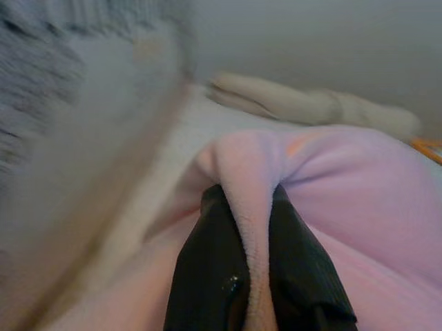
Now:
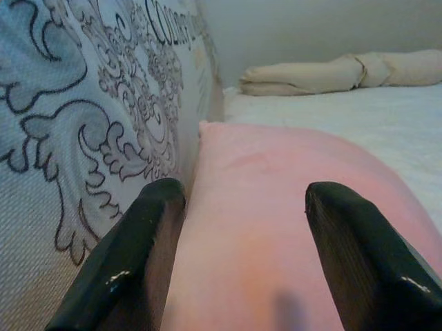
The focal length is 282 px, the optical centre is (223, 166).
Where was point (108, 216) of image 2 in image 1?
out of view
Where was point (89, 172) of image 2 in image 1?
out of view
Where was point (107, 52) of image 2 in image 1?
out of view
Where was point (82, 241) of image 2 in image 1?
out of view
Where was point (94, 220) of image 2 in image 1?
out of view
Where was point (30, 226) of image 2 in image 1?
out of view
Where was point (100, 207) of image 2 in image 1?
out of view
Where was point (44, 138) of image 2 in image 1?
out of view
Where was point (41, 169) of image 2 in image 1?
out of view
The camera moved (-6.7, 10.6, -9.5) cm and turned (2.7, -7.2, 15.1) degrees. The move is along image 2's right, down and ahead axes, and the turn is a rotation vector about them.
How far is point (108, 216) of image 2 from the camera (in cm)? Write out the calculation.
Same point in image 1: out of view, so can't triangulate
Depth by eye ~ 14.9 cm
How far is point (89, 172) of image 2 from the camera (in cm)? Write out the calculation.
Same point in image 1: out of view, so can't triangulate
Depth by eye ~ 13.9 cm
